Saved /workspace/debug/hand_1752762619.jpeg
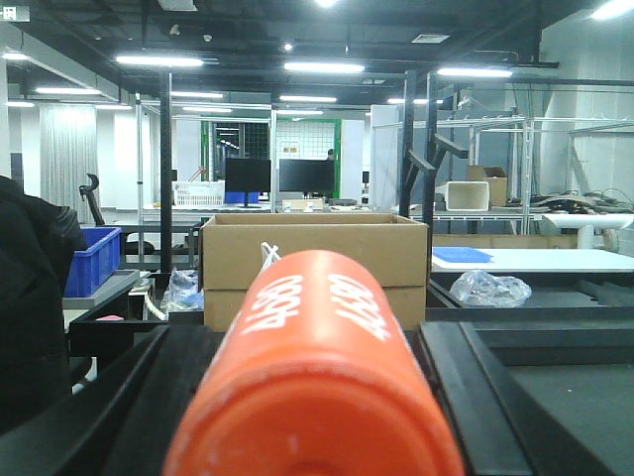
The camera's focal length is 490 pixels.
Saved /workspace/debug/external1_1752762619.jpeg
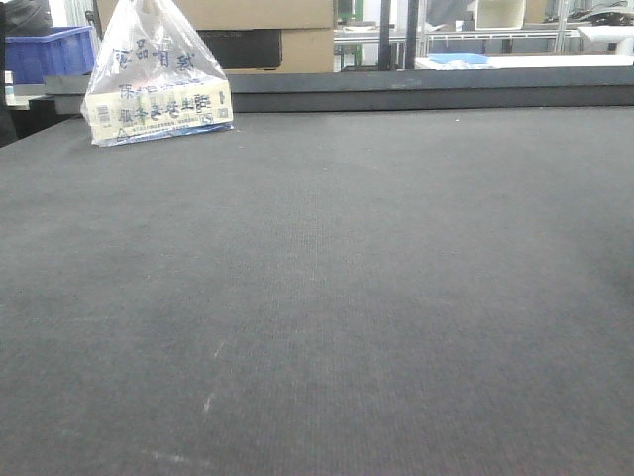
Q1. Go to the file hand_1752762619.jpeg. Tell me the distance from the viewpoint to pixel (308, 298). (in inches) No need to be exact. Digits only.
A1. 4

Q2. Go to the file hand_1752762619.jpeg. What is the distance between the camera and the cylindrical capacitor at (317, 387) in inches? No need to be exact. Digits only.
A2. 3

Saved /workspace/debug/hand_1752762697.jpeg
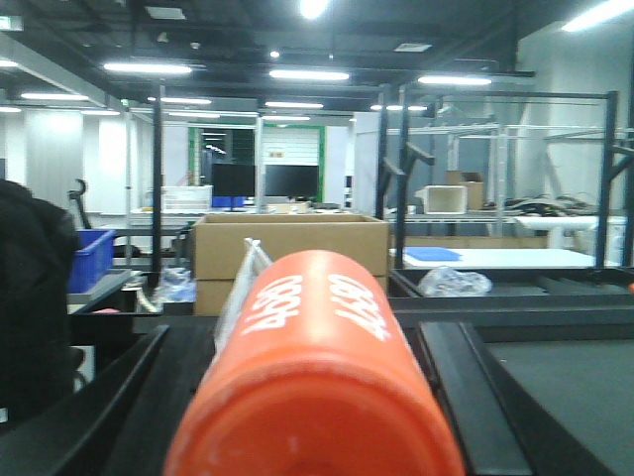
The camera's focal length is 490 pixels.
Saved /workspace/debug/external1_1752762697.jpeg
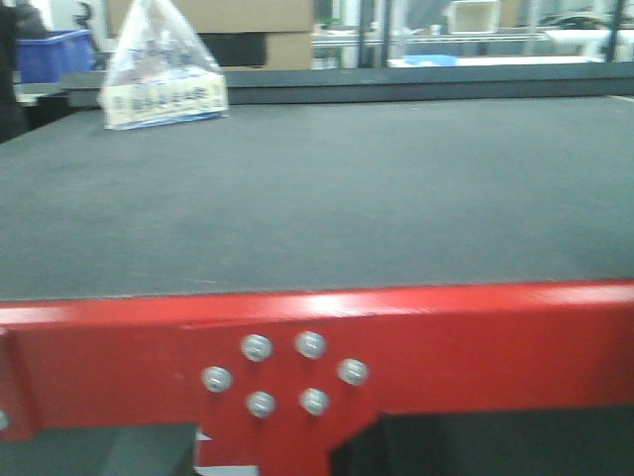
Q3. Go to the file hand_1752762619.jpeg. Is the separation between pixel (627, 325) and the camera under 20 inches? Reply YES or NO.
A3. NO.

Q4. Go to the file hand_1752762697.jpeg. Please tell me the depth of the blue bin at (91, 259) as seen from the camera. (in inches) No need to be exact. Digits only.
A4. 65

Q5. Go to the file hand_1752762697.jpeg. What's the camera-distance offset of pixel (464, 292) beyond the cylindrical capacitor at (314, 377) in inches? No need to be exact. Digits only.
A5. 69

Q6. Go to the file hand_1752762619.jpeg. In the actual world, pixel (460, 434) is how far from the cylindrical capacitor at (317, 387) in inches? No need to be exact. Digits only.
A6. 1

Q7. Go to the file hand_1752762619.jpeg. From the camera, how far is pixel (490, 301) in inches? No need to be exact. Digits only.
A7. 68

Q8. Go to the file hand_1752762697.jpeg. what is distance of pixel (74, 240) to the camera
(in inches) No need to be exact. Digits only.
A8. 47

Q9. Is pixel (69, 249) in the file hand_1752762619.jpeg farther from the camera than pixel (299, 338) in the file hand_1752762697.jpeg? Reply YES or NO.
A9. YES.

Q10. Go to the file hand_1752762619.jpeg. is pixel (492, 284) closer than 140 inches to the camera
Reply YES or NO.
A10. YES.

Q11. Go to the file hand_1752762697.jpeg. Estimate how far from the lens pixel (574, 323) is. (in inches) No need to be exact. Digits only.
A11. 47

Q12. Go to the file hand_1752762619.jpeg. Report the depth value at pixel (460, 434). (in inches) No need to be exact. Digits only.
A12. 3

